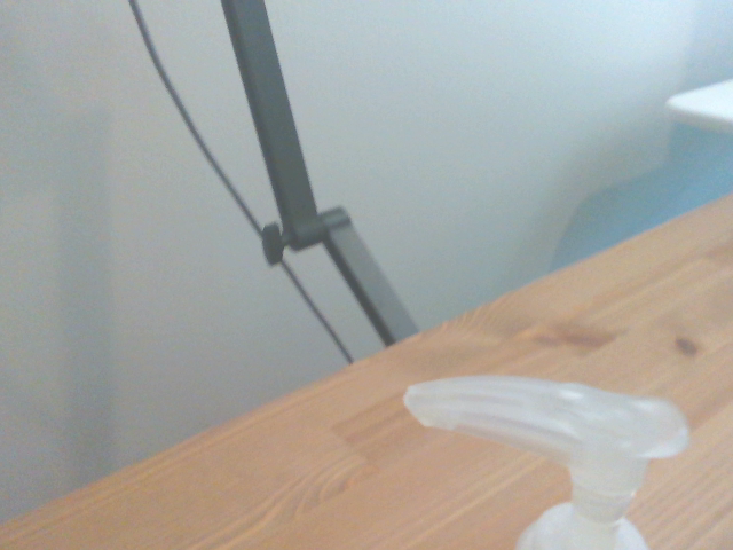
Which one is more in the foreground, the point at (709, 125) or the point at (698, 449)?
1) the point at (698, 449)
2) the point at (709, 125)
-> 1
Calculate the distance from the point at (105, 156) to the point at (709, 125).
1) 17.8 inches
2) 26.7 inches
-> 2
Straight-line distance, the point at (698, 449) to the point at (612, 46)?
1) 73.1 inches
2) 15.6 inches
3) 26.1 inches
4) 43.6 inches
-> 3
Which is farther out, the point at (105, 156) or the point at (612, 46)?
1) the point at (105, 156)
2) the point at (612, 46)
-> 2
